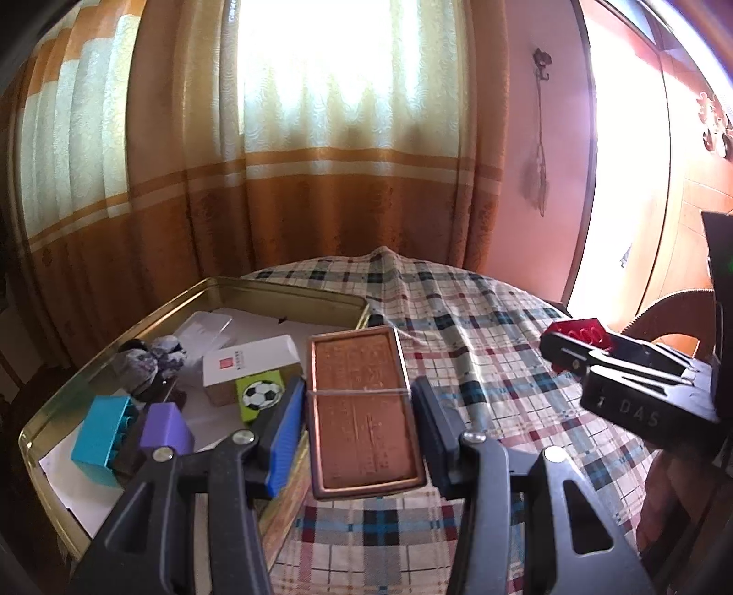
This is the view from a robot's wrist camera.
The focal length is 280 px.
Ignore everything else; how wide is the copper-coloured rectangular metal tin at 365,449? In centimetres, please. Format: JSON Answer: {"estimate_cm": 4.0}
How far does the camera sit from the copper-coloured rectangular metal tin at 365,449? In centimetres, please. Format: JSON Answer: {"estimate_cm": 9.3}
